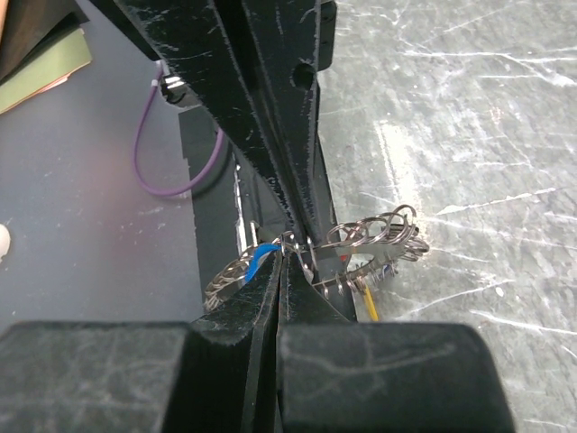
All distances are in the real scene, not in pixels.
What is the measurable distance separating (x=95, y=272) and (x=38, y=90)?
0.980ft

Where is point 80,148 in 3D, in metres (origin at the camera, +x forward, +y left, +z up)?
(0.463, 0.283, 0.088)

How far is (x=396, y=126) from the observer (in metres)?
0.39

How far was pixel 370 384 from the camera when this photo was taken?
30mm

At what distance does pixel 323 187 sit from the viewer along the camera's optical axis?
390 millimetres

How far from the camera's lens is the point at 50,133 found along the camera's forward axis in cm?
48.1

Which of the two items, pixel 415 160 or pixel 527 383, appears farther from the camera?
pixel 415 160

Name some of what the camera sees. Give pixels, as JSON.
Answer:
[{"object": "fringed ring", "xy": [374, 236]}]

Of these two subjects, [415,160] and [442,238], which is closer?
[442,238]

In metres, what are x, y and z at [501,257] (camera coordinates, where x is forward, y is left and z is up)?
(0.333, -0.196, -0.040)

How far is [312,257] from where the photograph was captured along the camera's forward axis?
0.17 metres

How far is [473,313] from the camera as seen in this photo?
325 mm

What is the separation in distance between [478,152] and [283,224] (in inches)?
8.51

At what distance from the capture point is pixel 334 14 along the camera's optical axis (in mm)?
135

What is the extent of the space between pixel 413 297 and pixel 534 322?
10.5 cm

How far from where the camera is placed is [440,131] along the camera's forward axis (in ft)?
1.24

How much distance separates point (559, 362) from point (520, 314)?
4.6 cm

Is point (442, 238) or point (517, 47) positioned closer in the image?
point (442, 238)
